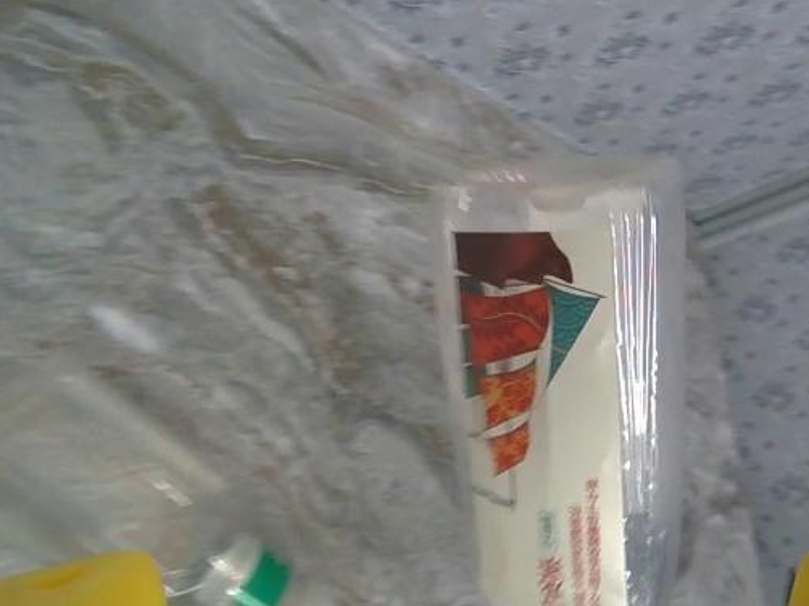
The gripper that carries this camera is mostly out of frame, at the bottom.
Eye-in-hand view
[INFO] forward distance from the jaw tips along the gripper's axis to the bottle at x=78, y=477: 0.15 metres
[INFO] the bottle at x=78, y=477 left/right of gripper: left
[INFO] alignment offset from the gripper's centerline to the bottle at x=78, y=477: 0.17 metres to the left, 0.09 metres down
